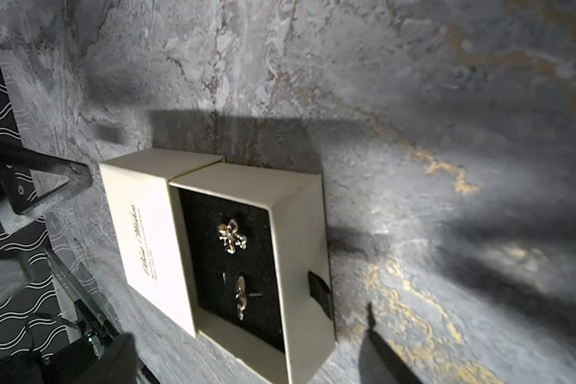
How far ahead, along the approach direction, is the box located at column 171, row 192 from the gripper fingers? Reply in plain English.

6.8 centimetres more.

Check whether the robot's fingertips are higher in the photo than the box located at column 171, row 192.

No.

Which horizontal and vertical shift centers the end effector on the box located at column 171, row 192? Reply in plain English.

3.8 centimetres to the left and 0.8 centimetres up.

